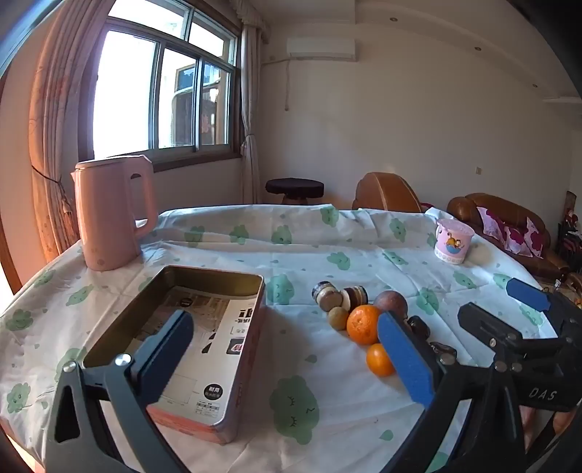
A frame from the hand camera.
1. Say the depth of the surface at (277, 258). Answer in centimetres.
about 41.7 centimetres
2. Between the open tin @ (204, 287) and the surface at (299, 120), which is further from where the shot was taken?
the surface at (299, 120)
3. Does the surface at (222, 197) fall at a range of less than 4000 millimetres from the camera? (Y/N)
Y
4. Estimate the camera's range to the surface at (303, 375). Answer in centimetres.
about 19.6 centimetres
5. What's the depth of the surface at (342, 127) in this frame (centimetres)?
about 218.4 centimetres
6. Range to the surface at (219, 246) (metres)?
about 0.431 metres
